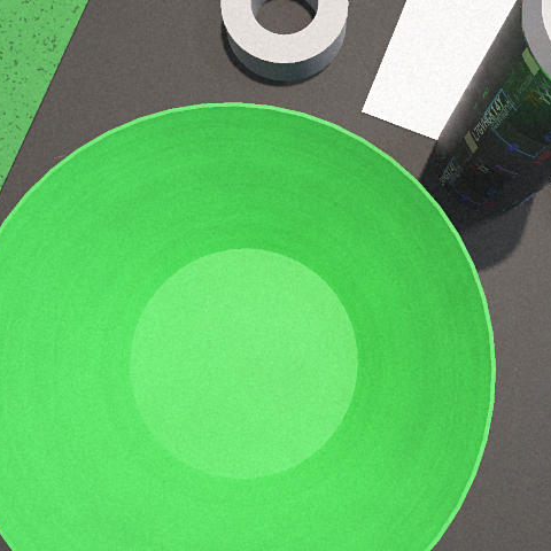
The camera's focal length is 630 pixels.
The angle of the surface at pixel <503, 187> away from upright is 0°.
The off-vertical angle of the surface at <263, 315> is 90°.
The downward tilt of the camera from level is 82°.
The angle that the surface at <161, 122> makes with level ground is 65°.
